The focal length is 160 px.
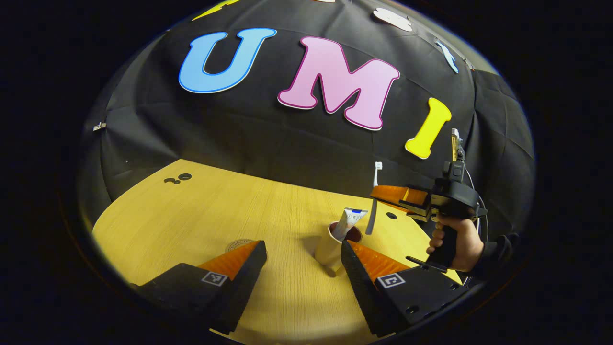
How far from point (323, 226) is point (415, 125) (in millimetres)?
533

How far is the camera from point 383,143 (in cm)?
49.7

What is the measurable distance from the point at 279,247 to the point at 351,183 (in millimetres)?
401

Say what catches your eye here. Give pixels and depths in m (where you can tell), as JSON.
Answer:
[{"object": "coaster", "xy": [238, 245]}, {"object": "toothbrush", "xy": [371, 219]}, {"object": "toothpaste", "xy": [349, 222], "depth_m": 0.243}, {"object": "cup", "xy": [330, 248], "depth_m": 0.258}]

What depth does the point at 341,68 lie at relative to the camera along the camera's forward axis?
0.347 meters

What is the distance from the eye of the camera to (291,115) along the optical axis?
44.4 centimetres

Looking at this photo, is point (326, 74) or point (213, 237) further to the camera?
point (326, 74)

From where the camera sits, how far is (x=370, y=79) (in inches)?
14.38

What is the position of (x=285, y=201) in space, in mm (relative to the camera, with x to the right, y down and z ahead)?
(-68, 89, 489)

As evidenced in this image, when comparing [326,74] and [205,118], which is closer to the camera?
[326,74]

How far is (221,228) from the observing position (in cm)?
30.2

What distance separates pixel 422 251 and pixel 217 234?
2.051 ft

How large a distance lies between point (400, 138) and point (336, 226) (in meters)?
0.450

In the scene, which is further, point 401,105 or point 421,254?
point 401,105

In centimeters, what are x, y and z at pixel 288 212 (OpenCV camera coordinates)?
(-5.2, 11.9, 43.5)

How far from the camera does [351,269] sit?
4.01 inches

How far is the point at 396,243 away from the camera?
38.8 cm

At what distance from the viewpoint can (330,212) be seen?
19.12 inches
